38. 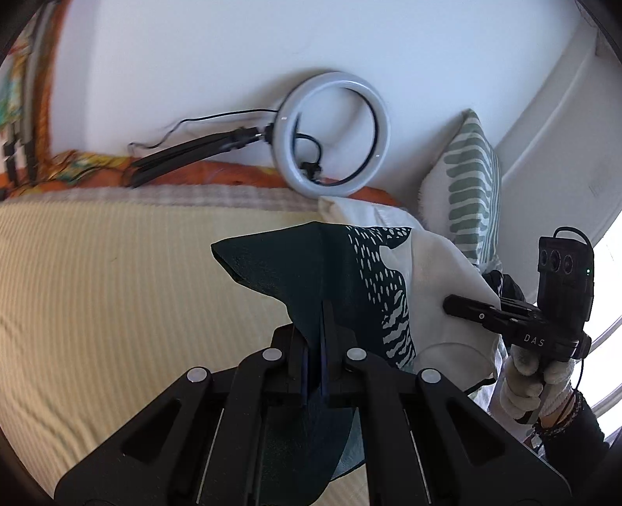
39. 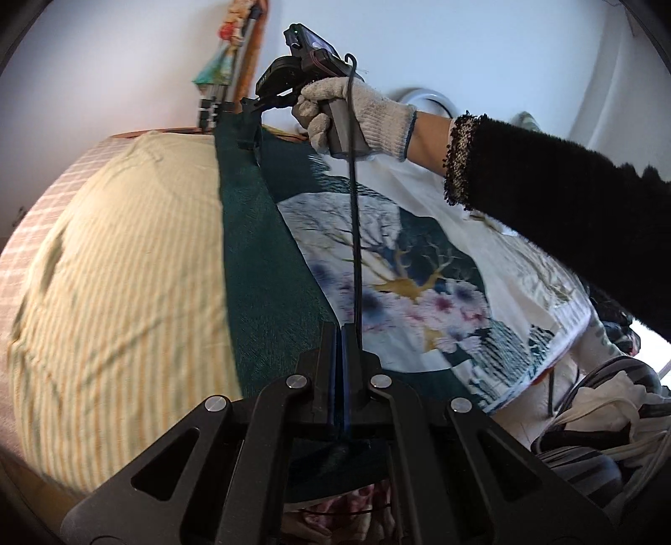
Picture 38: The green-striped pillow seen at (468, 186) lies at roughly 62.3 centimetres from the camera.
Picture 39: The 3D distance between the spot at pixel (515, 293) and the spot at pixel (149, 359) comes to 43.4 centimetres.
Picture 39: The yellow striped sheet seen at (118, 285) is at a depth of 14.8 centimetres.
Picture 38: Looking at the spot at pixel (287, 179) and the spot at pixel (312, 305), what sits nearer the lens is the spot at pixel (312, 305).
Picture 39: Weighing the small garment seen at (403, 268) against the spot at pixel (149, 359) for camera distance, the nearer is the spot at pixel (149, 359).
